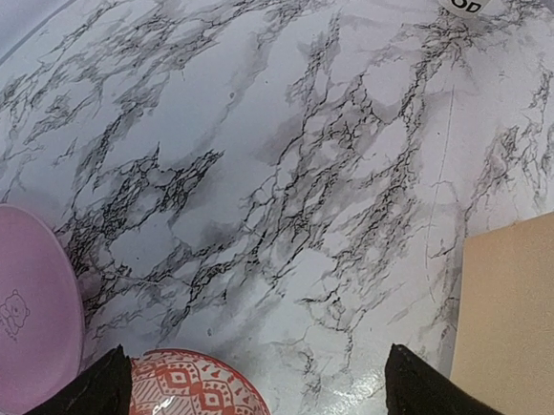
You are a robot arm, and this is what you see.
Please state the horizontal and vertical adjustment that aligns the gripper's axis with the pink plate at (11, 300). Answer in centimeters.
left by 23 centimeters and down by 10 centimeters
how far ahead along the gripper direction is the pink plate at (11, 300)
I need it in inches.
approximately 5 inches
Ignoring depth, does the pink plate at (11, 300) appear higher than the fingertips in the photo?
yes
